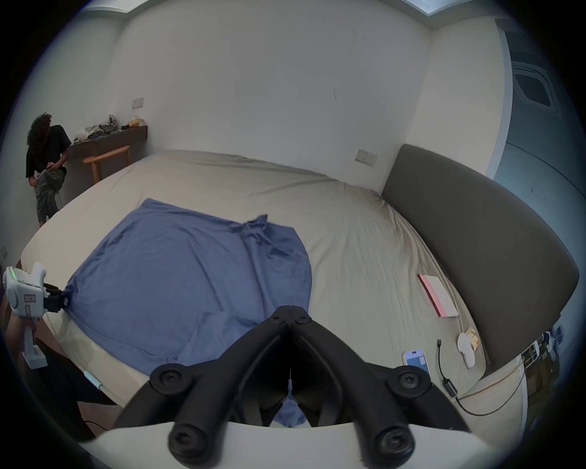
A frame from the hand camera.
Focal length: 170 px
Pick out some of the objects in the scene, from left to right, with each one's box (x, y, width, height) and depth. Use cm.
white wall socket: [355, 150, 23, 16], 123.7 cm
smartphone: [403, 350, 26, 24], 29.1 cm

